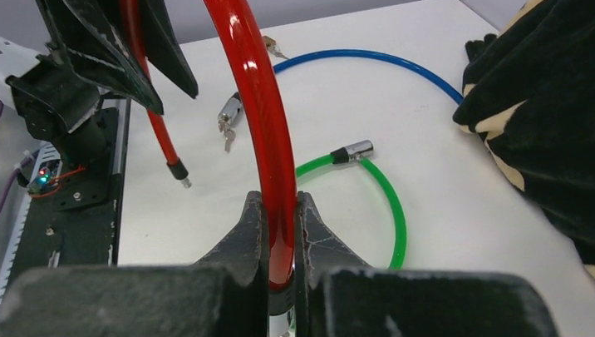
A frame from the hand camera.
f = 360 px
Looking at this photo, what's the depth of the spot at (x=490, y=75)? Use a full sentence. The spot at (x=490, y=75) sits 44.1 cm from the camera.
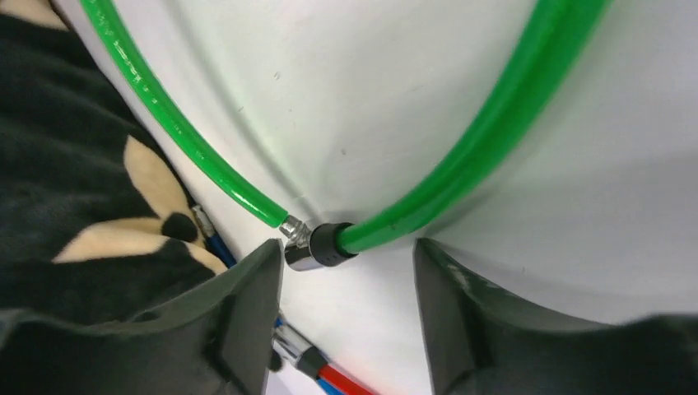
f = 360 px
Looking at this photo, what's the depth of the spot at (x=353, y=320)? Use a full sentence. The spot at (x=353, y=320) sits 24.1 cm from the camera.
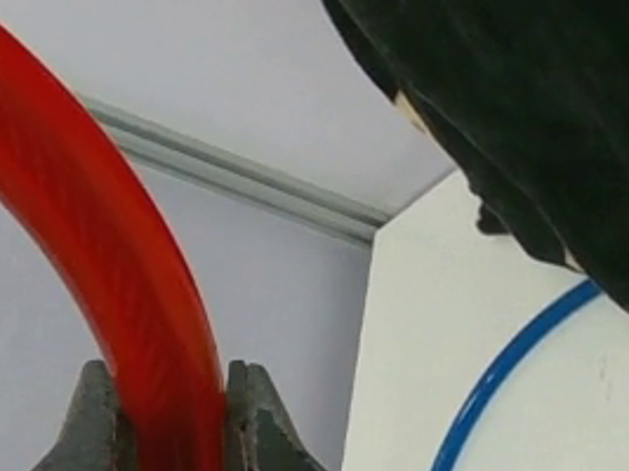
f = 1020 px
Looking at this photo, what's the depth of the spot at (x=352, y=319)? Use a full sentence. The spot at (x=352, y=319) sits 99.4 cm from the camera.
